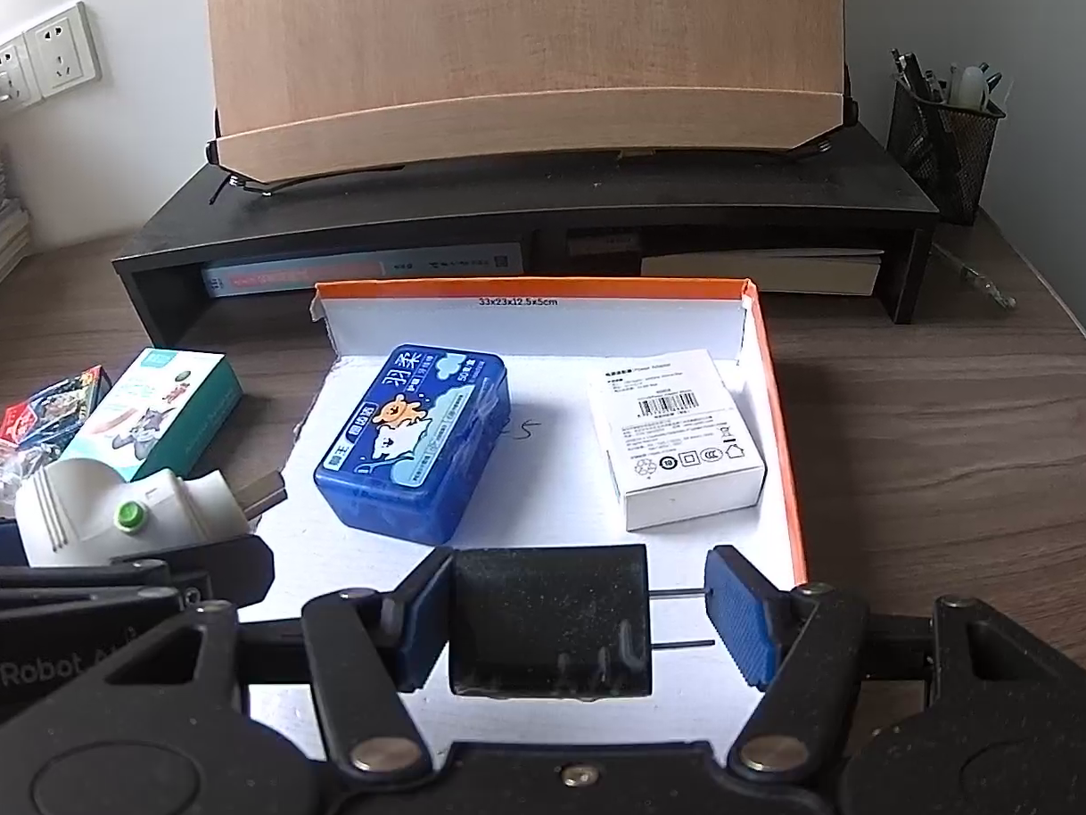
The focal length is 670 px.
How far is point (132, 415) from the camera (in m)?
0.30
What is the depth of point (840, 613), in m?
0.09
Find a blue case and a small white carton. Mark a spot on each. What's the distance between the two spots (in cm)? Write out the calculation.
Blue case: pixel (409, 455), depth ≈ 26.0 cm
Small white carton: pixel (677, 443), depth ≈ 26.5 cm
Difference in the image plane ≈ 10.7 cm
Depth difference = 26.5 - 26.0 = 0.5 cm
Straight-line distance = √(difference in the image plane² + depth difference²) = √(10.7² + 0.5²) = 10.7 cm
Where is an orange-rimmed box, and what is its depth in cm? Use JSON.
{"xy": [543, 491], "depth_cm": 28.4}
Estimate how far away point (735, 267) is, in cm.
36.6
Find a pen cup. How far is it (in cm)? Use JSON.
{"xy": [944, 153], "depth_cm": 41.6}
